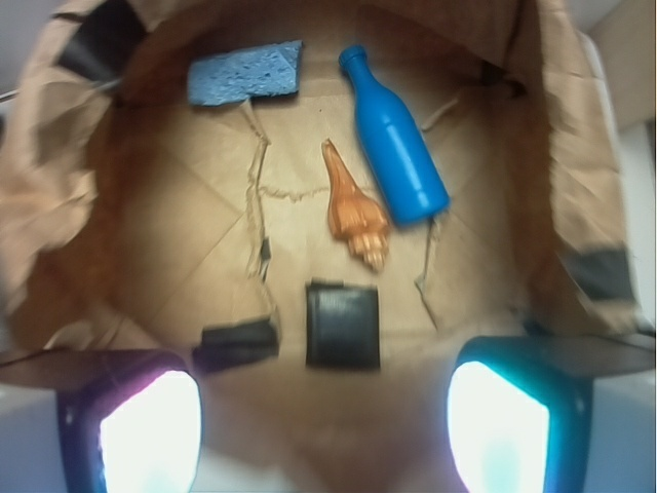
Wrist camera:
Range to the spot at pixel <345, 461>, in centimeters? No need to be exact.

Maybe 20 centimeters.

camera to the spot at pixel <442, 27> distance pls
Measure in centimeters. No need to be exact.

Somewhere near 16 centimeters.

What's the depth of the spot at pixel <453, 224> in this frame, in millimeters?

211 millimeters.

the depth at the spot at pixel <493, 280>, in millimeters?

Close to 208 millimeters.

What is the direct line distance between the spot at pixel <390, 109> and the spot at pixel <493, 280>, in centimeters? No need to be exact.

I'd say 12 centimeters.

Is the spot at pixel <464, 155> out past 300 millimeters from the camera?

No.

